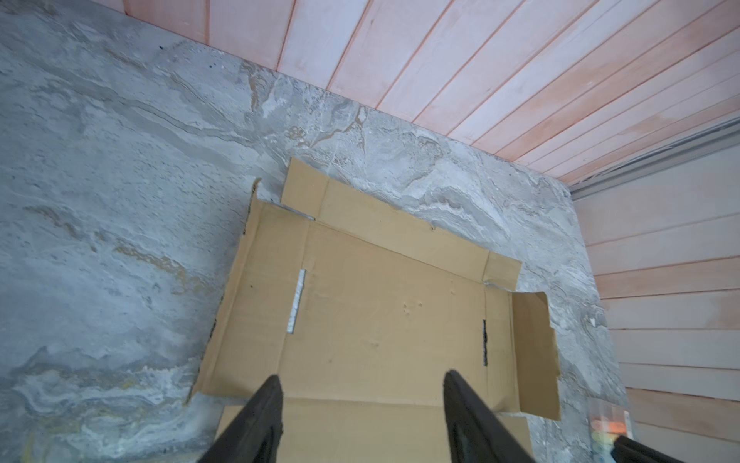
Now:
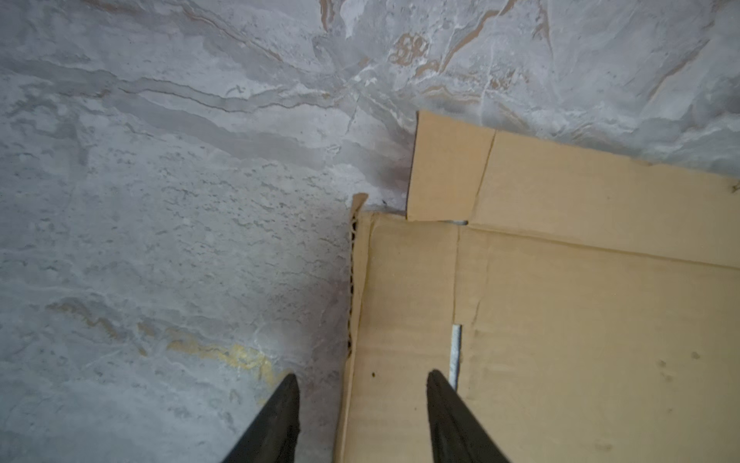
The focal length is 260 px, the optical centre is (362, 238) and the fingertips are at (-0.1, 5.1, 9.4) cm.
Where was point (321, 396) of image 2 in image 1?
[215, 296]
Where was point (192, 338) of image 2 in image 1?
[134, 247]
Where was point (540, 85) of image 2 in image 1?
[358, 167]
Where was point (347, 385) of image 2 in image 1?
[233, 290]
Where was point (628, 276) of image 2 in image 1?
[391, 262]
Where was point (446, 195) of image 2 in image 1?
[303, 199]
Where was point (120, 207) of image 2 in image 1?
[100, 162]
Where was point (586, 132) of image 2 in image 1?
[377, 193]
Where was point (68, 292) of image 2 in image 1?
[44, 202]
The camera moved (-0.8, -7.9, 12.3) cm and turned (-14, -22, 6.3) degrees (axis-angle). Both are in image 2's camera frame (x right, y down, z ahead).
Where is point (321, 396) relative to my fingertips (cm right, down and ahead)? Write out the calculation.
Match in image 1: (215, 296)
Lens distortion: small
Corrected for the turn = (215, 296) rotated by (14, 22, -6.3) degrees = (333, 236)
Disparity in y = 236 - 396 = -160 px
Pixels from centre = 236 - 238 = -2 px
Depth = (focal length * move down - pixels from centre * move ahead) / disparity = (260 * (-7.9) - (-2) * 12.3) / (-160) = (-2054 - (-24.6)) / (-160) = -2029.4 / (-160) = 12.7 cm
Right of the camera ~ -2.0 cm
Down from the camera ~ 7.2 cm
Offset = (right, down, depth) - fingertips = (-2.0, 7.2, 12.7) - (-0.1, 5.1, 9.4) = (-1.9, 2.1, 3.3) cm
If I closed now, would that point be between the fingertips? no
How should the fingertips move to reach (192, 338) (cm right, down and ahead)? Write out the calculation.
Match in image 1: (134, 247)
Lens distortion: small
Corrected for the turn = (134, 247) rotated by (14, 22, -6.3) degrees = (269, 202)
Disparity in y = 202 - 338 = -136 px
Pixels from centre = 202 - 238 = -36 px
Depth = (focal length * move down - pixels from centre * move ahead) / disparity = (260 * (-7.9) - (-36) * 12.3) / (-136) = (-2054 - (-442.8)) / (-136) = -1611.2 / (-136) = 11.8 cm
Right of the camera ~ -7.7 cm
Down from the camera ~ 4.2 cm
Offset = (right, down, depth) - fingertips = (-7.7, 4.2, 11.8) - (-0.1, 5.1, 9.4) = (-7.6, -0.9, 2.4) cm
If I closed now, would that point be between the fingertips? no
